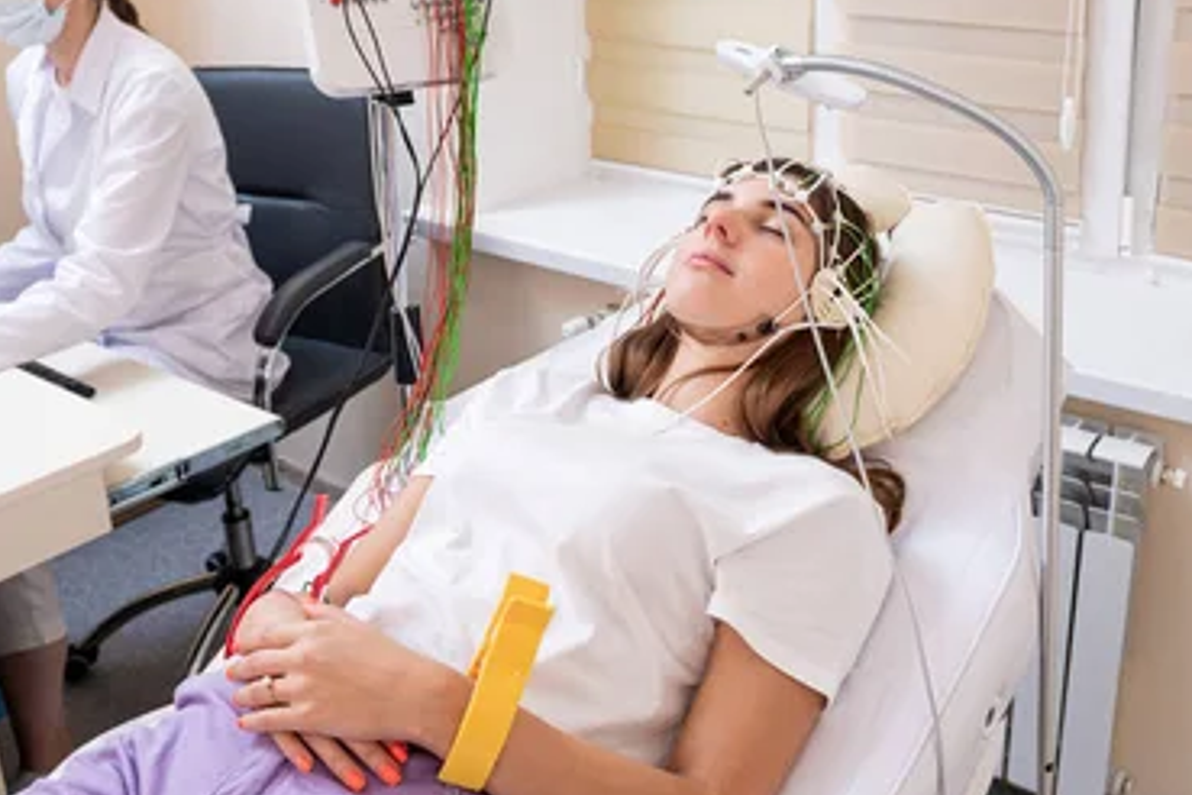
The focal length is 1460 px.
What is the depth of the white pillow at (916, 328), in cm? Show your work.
Endpoints: (966, 203), (872, 448)
Real size ≈ 27.7 cm
Size in the image = sqrt((966 - 872)^2 + (448 - 203)^2) = 262 px
Depth = focal length * real size / size in the image = 1460 * 27.7 / 262 = 154.4 cm
